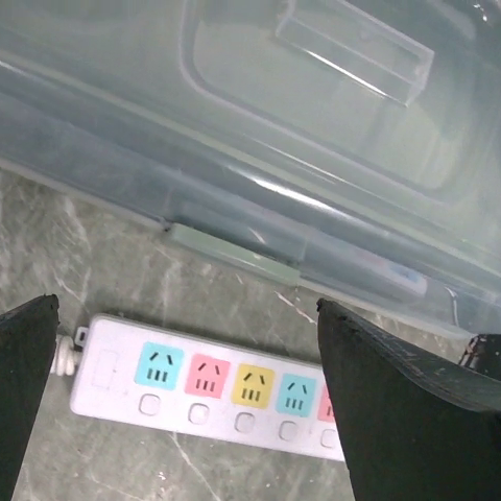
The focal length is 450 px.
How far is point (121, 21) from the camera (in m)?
0.19
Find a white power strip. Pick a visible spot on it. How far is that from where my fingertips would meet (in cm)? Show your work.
Where the fingertips would meet: pixel (186, 306), depth ≈ 14.9 cm
White power strip: pixel (164, 380), depth ≈ 36.7 cm
Forward = object depth − fingertip depth = 36.7 − 14.9 = 21.8 cm
Right of the fingertips ≈ -2.7 cm
Down from the fingertips ≈ 8.6 cm
Distance = √(forward² + right² + down²) = √(21.8² + (-2.7)² + 8.6²) = 23.6 cm
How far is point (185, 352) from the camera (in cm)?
37.3
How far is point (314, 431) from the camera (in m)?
0.40
